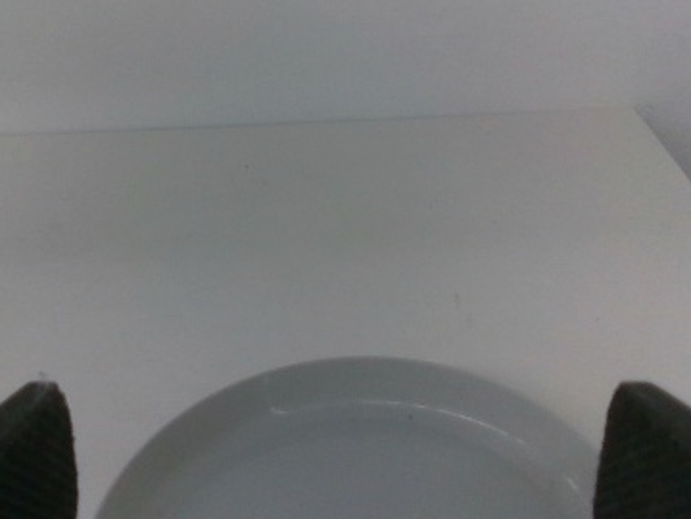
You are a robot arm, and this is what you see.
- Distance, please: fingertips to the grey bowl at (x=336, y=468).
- approx 23cm
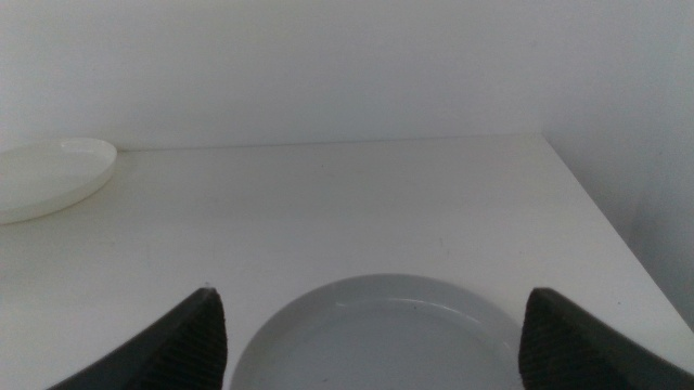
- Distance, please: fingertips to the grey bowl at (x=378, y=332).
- approx 24cm
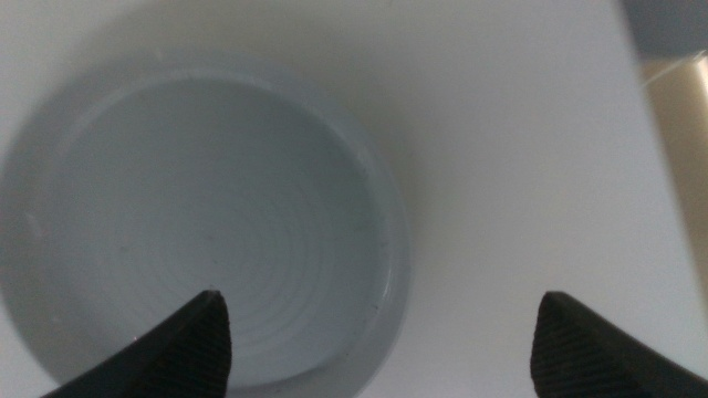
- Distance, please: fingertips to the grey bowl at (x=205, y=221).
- approx 14cm
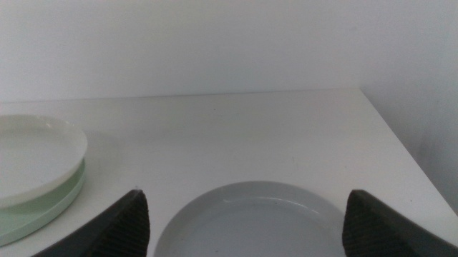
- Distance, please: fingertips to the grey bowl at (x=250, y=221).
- approx 23cm
